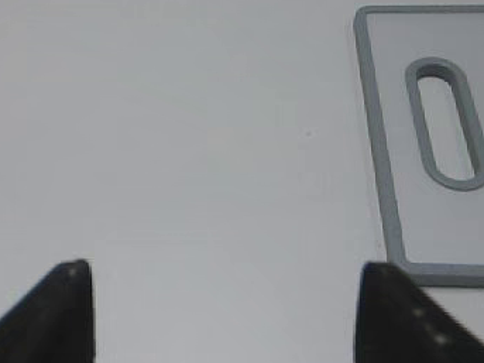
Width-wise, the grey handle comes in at 41 mm.
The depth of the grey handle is 476 mm.
